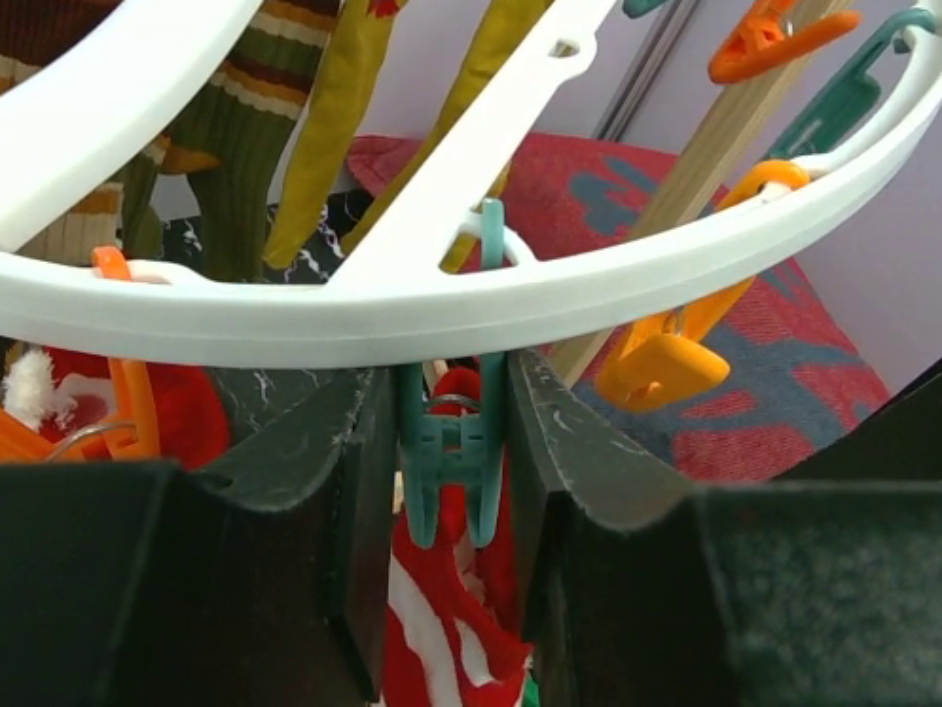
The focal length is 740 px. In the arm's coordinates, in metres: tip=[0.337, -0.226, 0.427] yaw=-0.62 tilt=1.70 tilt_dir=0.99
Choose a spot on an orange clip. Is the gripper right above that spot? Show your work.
Orange clip: at (660, 366)
Where the gripper would land: (457, 354)
Offset right in the image ≈ 0.049 m
Offset up in the image ≈ 0.012 m
Image right, in the arm's axes = (cos(yaw), sin(yaw)) = (cos(-0.62), sin(-0.62)) = (0.814, -0.581)
Image up, in the arm's axes = (-sin(yaw), cos(yaw)) = (0.581, 0.814)
Move = offset right * image right + offset up * image up = 0.049 * (0.814, -0.581) + 0.012 * (0.581, 0.814) = (0.047, -0.019) m
Target = tip + move = (0.337, -0.226) + (0.047, -0.019) = (0.384, -0.245) m
Length of the move = sqrt(0.047^2 + (-0.019)^2) = 0.051 m
Lined up (within 0.02 m)? 0.051 >= 0.02, so no
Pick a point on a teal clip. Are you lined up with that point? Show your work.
Teal clip: at (850, 95)
Where the gripper would land: (457, 354)
Offset right in the image ≈ 0.077 m
Offset up in the image ≈ 0.055 m
Image right, in the arm's axes = (cos(yaw), sin(yaw)) = (cos(-0.62), sin(-0.62)) = (0.814, -0.581)
Image up, in the arm's axes = (-sin(yaw), cos(yaw)) = (0.581, 0.814)
Move = offset right * image right + offset up * image up = 0.077 * (0.814, -0.581) + 0.055 * (0.581, 0.814) = (0.095, 0.000) m
Target = tip + move = (0.337, -0.226) + (0.095, 0.000) = (0.432, -0.226) m
Length of the move = sqrt(0.095^2 + 0.000^2) = 0.095 m
Lined up (within 0.02 m)? 0.095 >= 0.02, so no
